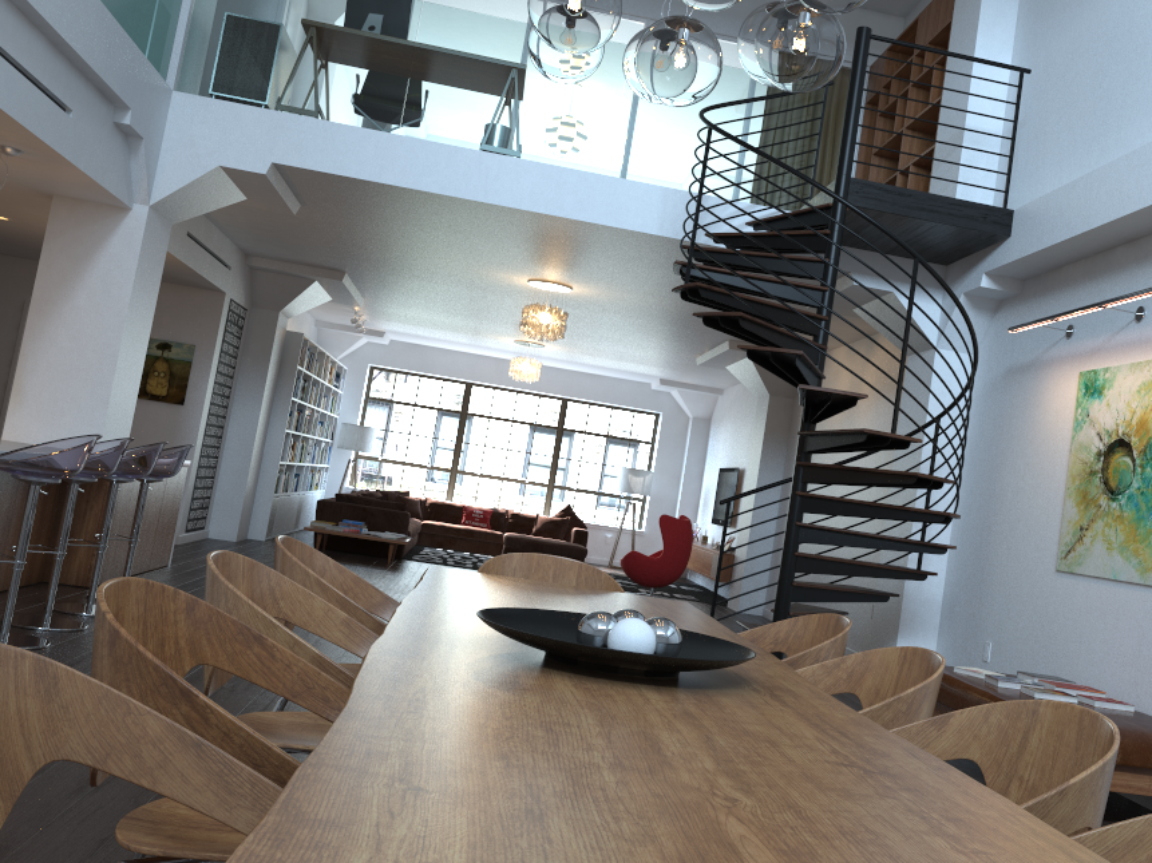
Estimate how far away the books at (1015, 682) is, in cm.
603.1
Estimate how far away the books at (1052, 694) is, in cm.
577.9
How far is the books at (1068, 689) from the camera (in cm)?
612.2
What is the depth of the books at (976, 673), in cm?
633.7
